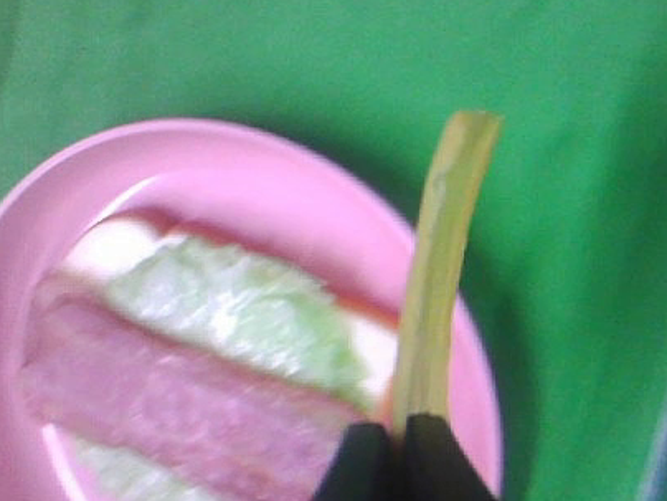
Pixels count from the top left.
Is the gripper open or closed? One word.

Closed

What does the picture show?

A dark gripper holds a long yellow-green strip above a pink plate with bread, lettuce and a pinkish slab of what looks like meat, on a green surface.

What's the distance between pixel <329, 52> and the plate at <0, 263>?

0.145 meters

Tell me how far into the scene pixel <329, 52> sits, measured from the camera.

0.298 meters

distance from camera to pixel <241, 429>?

0.278 meters

I wonder if pixel <552, 118> is further away from the camera than pixel <65, 43>. Answer yes or no.

no

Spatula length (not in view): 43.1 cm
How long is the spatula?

The spatula is 43.1 cm long.

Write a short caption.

A gripper holds a yellow-green strip over a sandwich on a pink plate.

